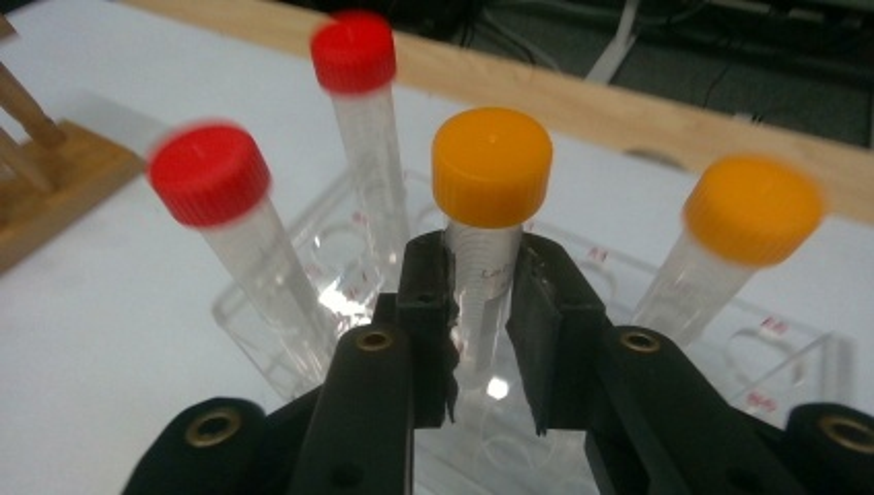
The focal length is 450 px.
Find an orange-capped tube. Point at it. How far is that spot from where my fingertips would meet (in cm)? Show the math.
Where the fingertips would meet: at (471, 273), depth ≈ 11.2 cm
Orange-capped tube: at (753, 211), depth ≈ 8.1 cm
Ahead = object depth - fingertip depth = 8.1 - 11.2 = -3.1 cm
Right of the fingertips ≈ 4.9 cm
Down from the fingertips ≈ -1.3 cm
Straight-line distance = √(ahead² + right² + down²) = √((-3.1)² + 4.9² + (-1.3)²) = 5.9 cm
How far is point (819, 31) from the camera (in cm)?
149.8
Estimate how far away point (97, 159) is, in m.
0.254
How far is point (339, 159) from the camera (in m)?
0.272
